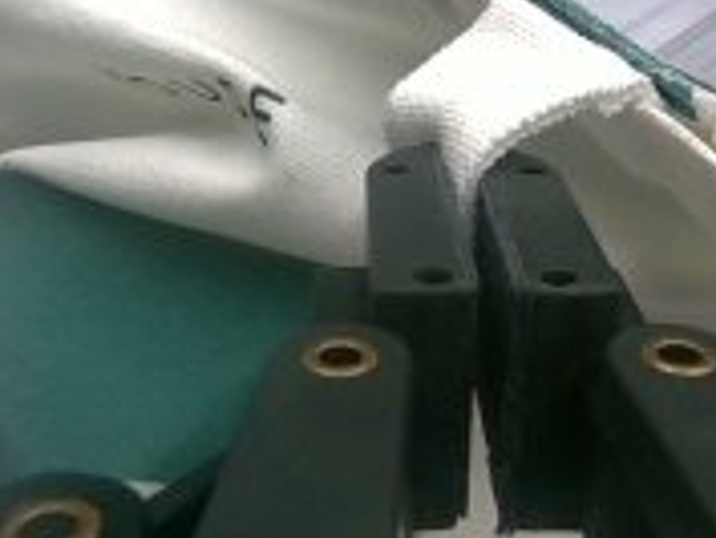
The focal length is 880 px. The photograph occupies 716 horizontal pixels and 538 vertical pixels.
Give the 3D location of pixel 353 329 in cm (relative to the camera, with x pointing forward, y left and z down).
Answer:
(7.9, 0.0, 0.5)

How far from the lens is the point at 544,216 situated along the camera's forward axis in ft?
0.308

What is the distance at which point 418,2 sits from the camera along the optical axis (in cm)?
14.5

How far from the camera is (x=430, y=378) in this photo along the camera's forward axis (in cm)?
8.3

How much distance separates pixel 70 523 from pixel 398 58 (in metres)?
0.109

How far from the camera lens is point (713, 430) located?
0.215 ft

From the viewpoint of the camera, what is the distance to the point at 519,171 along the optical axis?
10.5 cm

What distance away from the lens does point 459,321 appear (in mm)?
82

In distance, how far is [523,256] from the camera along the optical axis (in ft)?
0.280

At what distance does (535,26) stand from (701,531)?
81 mm

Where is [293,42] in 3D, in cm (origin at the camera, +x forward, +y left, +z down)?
(16.2, 1.2, -4.2)

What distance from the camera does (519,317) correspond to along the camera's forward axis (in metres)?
0.080

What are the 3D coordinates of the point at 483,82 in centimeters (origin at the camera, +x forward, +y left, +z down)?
(11.3, -1.6, -2.4)

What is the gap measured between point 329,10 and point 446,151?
62mm

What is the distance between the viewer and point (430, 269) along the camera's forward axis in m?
0.084
